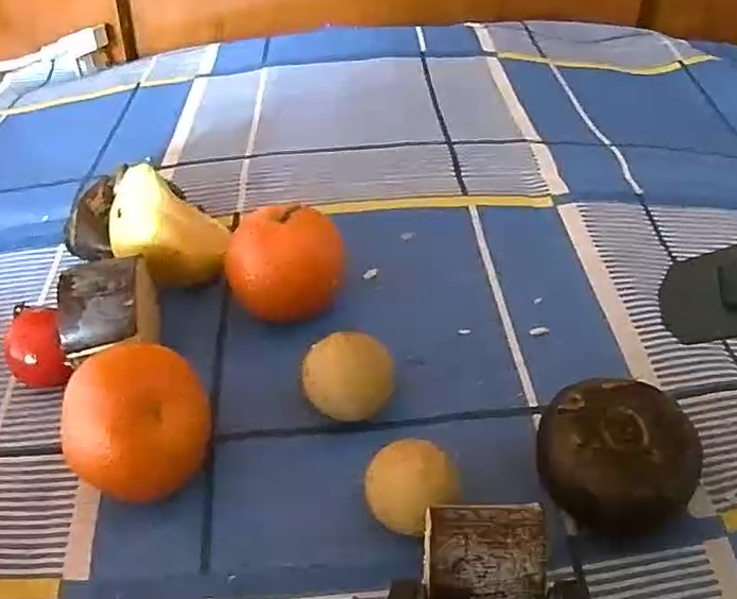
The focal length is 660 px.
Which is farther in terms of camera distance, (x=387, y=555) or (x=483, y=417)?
(x=483, y=417)

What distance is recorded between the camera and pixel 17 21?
0.404m

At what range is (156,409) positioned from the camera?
15.4 cm

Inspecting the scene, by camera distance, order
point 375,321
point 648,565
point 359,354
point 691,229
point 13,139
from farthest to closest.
point 13,139
point 691,229
point 375,321
point 359,354
point 648,565

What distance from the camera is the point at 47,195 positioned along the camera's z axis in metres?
0.285

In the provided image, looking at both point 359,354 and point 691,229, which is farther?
point 691,229

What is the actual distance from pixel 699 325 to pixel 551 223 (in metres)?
0.133

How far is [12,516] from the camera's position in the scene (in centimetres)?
16.3

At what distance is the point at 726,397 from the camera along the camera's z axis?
184 millimetres

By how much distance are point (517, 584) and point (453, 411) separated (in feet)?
0.252

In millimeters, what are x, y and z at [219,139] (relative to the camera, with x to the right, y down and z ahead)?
(-75, -80, 311)

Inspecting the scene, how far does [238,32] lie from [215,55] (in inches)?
2.38

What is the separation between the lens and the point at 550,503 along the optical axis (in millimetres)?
161

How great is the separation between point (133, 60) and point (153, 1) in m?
0.048

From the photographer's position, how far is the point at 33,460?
0.177 metres

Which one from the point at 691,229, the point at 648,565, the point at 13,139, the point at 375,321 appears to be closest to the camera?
the point at 648,565

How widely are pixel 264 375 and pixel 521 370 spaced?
79 millimetres

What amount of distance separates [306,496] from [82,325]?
8.4cm

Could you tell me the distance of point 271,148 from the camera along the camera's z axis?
0.989 ft

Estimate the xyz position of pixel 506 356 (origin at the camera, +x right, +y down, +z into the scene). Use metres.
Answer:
(0.043, 0.018, 0.202)

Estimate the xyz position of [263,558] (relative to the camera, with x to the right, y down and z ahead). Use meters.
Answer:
(-0.028, 0.063, 0.153)

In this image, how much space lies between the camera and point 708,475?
163mm

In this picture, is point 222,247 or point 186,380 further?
point 222,247
